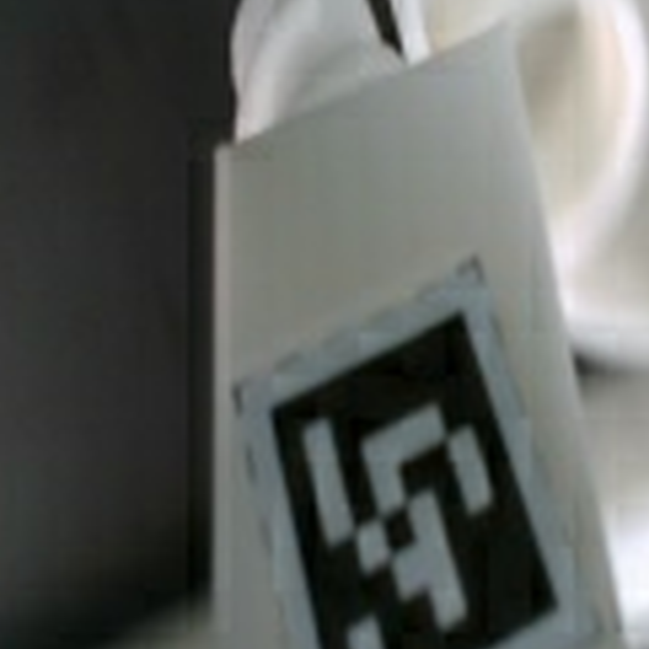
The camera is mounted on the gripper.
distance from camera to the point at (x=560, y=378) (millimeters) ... 78
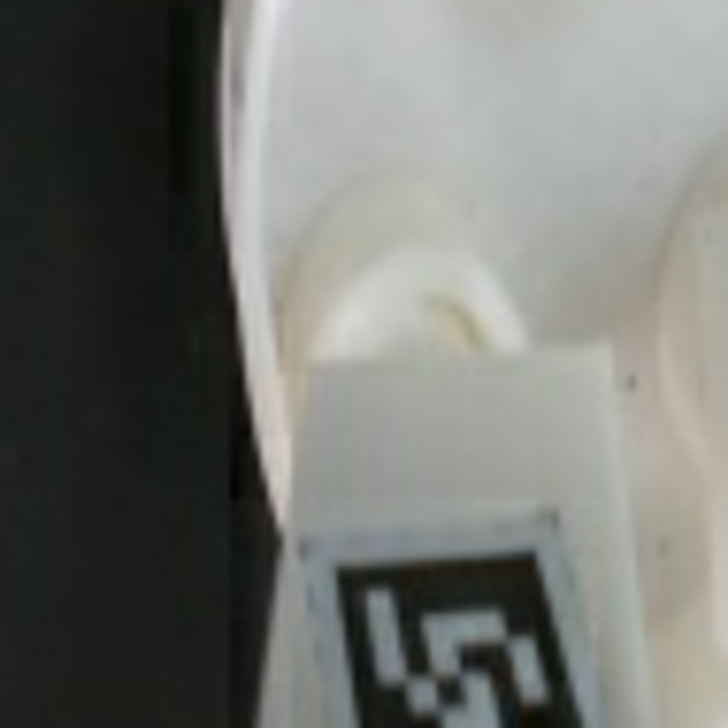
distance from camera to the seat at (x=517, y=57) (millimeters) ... 173
